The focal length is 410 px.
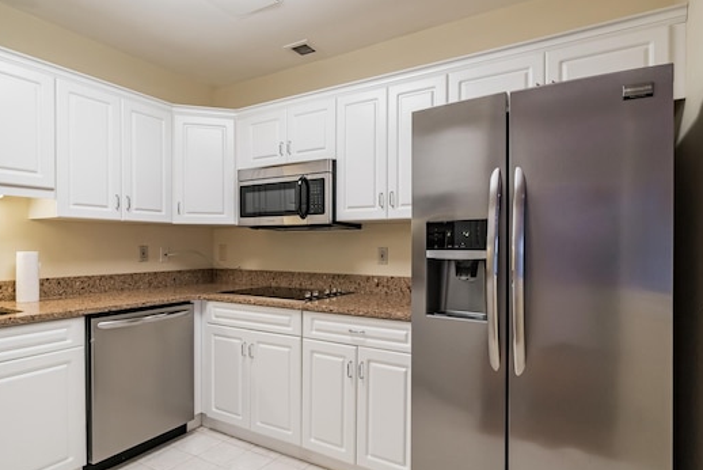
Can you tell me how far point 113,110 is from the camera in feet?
8.69

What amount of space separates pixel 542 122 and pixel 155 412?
100 inches

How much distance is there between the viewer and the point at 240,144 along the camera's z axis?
3057 mm

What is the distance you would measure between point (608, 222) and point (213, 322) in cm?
228

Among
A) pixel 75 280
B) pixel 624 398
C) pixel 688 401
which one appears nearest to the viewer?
pixel 624 398

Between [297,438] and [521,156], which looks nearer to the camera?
[521,156]

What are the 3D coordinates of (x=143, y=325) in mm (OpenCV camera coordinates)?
(-1203, 526, 2377)

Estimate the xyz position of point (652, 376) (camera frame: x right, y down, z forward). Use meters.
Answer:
(0.98, 0.46, 1.29)

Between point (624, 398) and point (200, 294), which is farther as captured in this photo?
point (200, 294)

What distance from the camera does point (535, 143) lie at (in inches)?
58.7

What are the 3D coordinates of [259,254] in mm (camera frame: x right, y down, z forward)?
(-757, 170, 3418)

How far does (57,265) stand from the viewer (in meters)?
2.70

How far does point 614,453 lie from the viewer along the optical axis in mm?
1316

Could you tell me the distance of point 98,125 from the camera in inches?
101

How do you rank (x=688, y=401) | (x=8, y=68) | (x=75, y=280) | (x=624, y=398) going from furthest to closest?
(x=75, y=280), (x=8, y=68), (x=688, y=401), (x=624, y=398)

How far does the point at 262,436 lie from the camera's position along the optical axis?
8.18 ft

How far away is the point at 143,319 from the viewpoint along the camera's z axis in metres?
2.38

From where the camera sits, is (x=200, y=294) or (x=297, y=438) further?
(x=200, y=294)

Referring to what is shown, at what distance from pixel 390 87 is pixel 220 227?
2030mm

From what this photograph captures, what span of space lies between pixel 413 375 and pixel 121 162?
2253 millimetres

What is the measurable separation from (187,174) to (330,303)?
1.51 metres

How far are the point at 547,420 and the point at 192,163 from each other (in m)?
2.71

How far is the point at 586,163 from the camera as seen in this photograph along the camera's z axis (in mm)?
1399
